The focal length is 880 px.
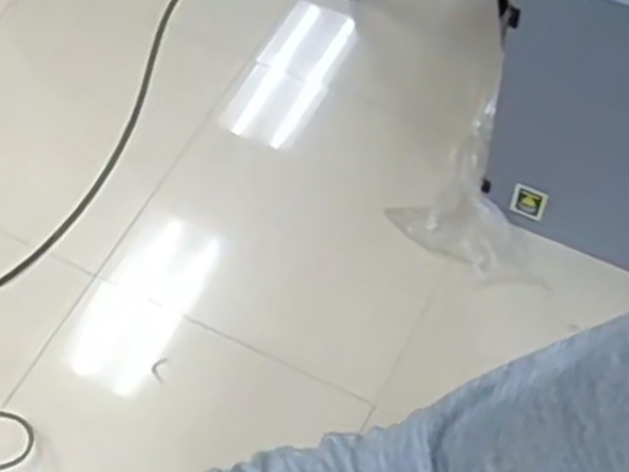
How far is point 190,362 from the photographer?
62.27 inches

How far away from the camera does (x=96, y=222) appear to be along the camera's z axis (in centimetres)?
172.3

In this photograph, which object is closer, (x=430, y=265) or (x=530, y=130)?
(x=530, y=130)

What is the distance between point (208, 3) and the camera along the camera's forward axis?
200.8 cm

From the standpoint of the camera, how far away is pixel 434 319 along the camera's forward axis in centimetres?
163.7

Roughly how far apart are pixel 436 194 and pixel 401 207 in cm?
7.3

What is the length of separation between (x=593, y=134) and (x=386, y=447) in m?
1.19

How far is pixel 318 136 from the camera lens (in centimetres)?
175.5

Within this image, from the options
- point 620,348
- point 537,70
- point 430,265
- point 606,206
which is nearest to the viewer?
point 620,348

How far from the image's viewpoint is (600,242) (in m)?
1.59

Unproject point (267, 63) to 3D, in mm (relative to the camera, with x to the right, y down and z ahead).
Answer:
(-103, -376, 1953)

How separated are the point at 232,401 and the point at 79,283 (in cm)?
37.6

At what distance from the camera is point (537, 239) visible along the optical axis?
163.9 centimetres

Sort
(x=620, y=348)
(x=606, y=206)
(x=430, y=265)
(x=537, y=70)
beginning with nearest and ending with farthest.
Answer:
1. (x=620, y=348)
2. (x=537, y=70)
3. (x=606, y=206)
4. (x=430, y=265)

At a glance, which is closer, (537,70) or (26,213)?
(537,70)

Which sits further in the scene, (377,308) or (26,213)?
(26,213)

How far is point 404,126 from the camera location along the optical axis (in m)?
1.75

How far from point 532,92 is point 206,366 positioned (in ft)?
2.40

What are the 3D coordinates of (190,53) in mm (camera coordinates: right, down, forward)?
(-270, -395, 1944)

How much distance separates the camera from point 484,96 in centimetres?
171.4

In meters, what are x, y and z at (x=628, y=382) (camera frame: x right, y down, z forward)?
(0.092, 0.043, 0.257)

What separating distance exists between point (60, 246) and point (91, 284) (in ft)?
0.30

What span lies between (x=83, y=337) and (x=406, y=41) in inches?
33.52
